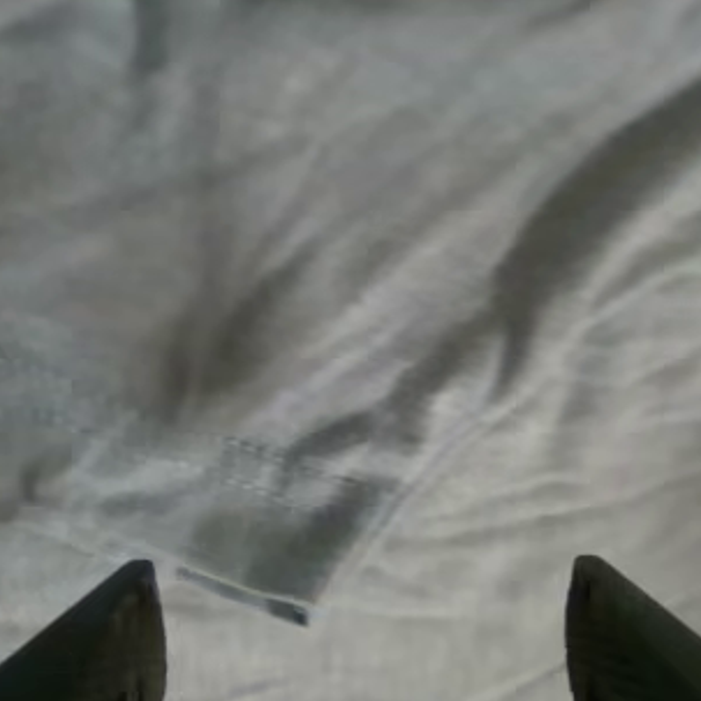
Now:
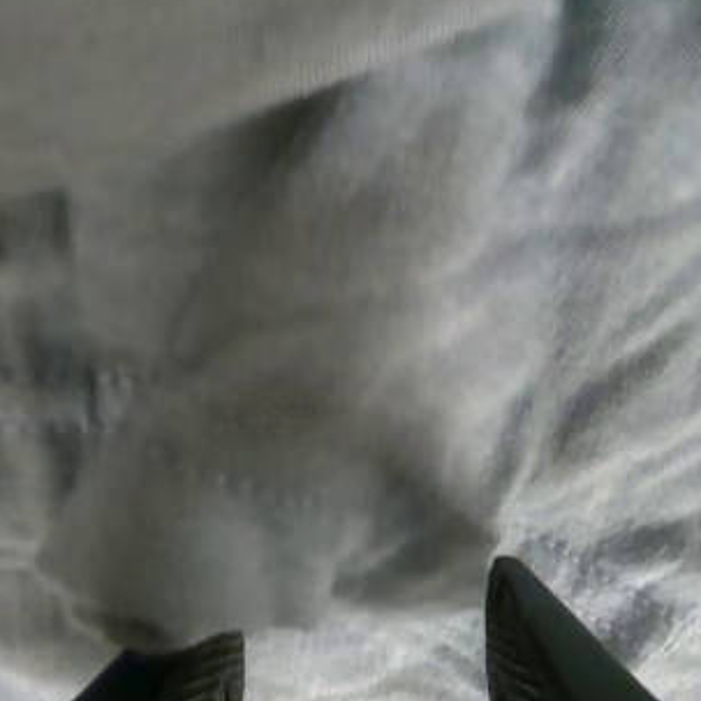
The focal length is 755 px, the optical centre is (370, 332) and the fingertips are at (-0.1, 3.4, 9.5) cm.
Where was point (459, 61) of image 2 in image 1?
[33, 45]
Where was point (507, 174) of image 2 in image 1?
[117, 135]
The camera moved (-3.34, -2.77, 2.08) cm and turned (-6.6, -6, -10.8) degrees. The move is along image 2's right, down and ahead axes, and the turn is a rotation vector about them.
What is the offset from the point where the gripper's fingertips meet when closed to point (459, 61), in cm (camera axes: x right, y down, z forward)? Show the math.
In image 1: (33, 45)
Lens distortion: small
Corrected for the turn = (33, 45) rotated by (6.6, 6, 10.8) degrees = (176, -99)
Shift in x = 176 − 459 = -283 px
Pixels from centre = 176 − 370 = -194 px
Depth = (focal length × move right − pixels from centre × move ahead) / shift = (755 × (-3.34) − (-194) × 2.08) / (-283) = (-2521.7 − (-403.52)) / (-283) = -2118.18 / (-283) = 7.5 cm
Right of the camera = (x − centre x) × depth / focal length = (459 − 370) × 7.5 / 755 = 0.9 cm
Down from the camera = (y − centre y) × depth / focal length = (61 − 332) × 7.5 / 755 = -2.7 cm
Offset = (right, down, depth) − fingertips = (0.9, -2.7, 7.5) − (-0.1, 3.4, 9.5) = (1.0, -6.1, -2.0) cm
Between the fingers? no
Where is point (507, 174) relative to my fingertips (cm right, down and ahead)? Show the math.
In image 1: (117, 135)
Lens distortion: small
Corrected for the turn = (117, 135) rotated by (6.6, 6, 10.8) degrees = (243, 8)
Shift in x = 243 − 507 = -264 px
Pixels from centre = 243 − 370 = -127 px
Depth = (focal length × move right − pixels from centre × move ahead) / shift = (755 × (-3.34) − (-127) × 2.08) / (-264) = (-2521.7 − (-264.16)) / (-264) = -2257.54 / (-264) = 8.6 cm
Right of the camera = (x − centre x) × depth / focal length = (507 − 370) × 8.6 / 755 = 1.6 cm
Down from the camera = (y − centre y) × depth / focal length = (174 − 332) × 8.6 / 755 = -1.8 cm
Offset = (right, down, depth) − fingertips = (1.6, -1.8, 8.6) − (-0.1, 3.4, 9.5) = (1.7, -5.2, -0.9) cm
Between the fingers? no
